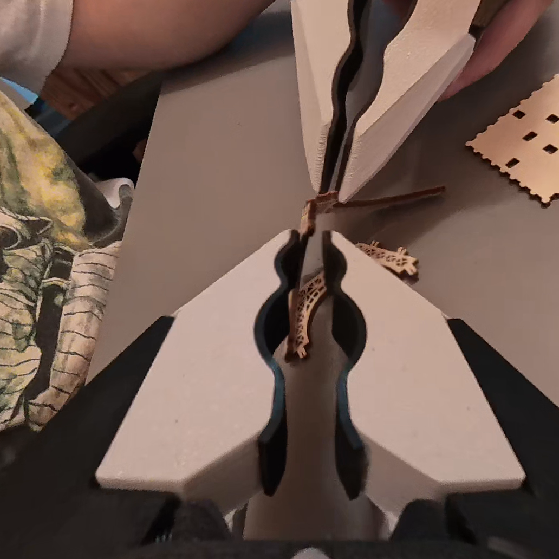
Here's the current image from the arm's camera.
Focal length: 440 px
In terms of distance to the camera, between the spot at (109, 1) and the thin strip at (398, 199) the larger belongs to the spot at (109, 1).
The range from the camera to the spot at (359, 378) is 7.9 centimeters.
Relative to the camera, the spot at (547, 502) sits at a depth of 5.9 centimeters.
